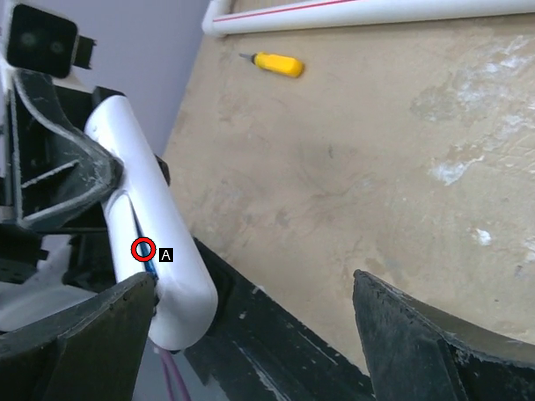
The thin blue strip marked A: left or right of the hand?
Left.
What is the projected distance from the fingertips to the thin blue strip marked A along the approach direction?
Around 2.2 centimeters.
